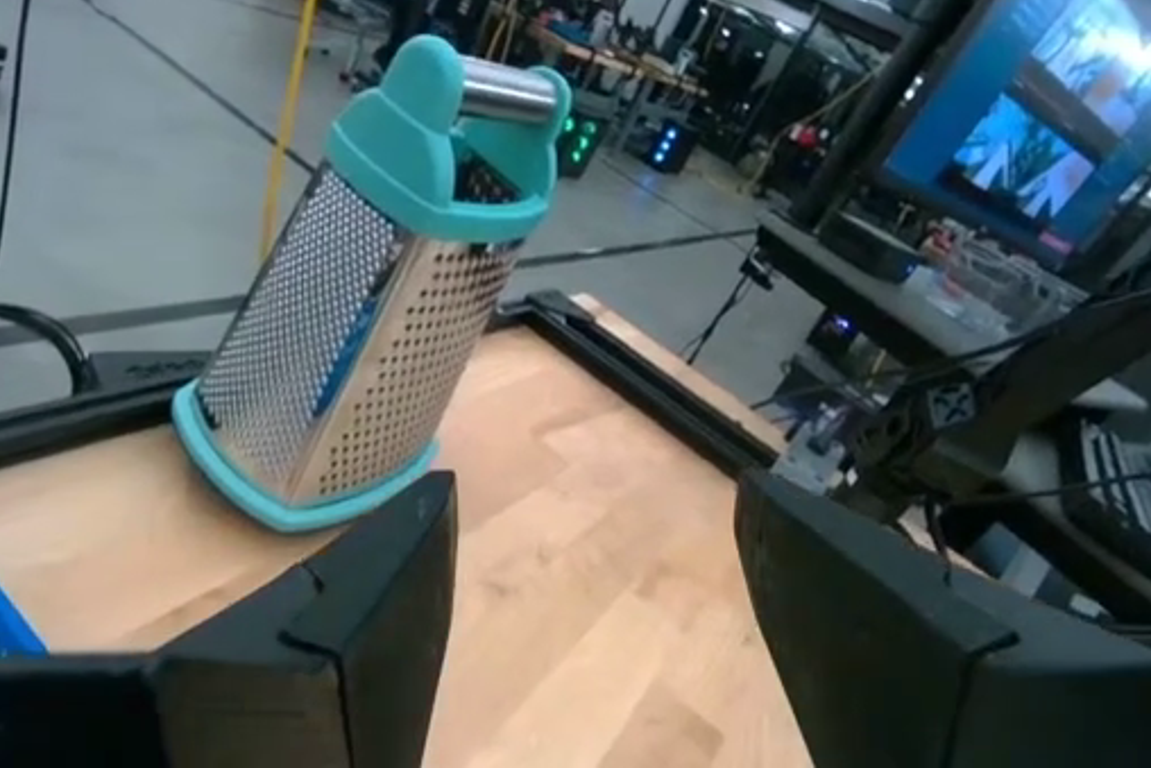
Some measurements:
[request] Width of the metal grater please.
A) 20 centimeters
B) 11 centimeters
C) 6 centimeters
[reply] B
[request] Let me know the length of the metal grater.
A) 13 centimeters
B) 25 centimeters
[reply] B
